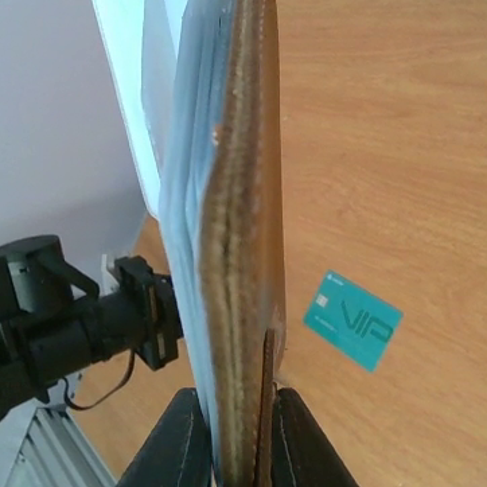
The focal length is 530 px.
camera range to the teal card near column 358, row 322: 43 centimeters
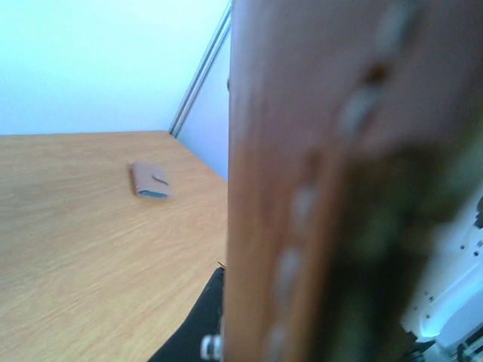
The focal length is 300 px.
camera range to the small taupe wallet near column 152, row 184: 65 centimeters
